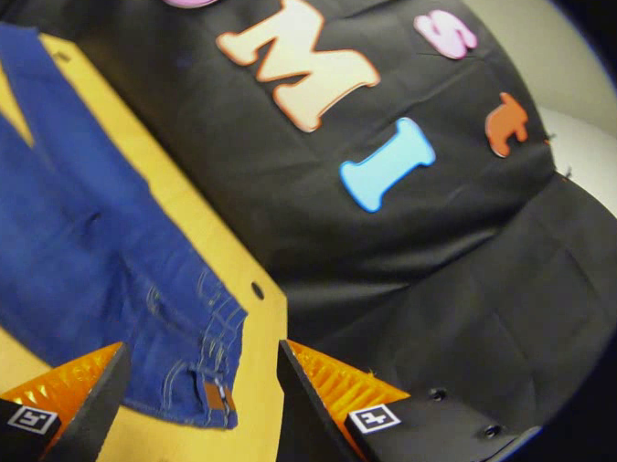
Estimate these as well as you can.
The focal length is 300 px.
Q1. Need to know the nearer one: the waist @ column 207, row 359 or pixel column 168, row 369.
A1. pixel column 168, row 369

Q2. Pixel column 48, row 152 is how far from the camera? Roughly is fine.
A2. 27 cm

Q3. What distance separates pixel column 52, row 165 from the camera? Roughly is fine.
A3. 27 cm

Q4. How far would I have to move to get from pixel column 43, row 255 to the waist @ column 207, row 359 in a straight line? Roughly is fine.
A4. 27 cm

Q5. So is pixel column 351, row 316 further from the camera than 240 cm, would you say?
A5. no

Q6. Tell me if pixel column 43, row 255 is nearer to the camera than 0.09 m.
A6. no

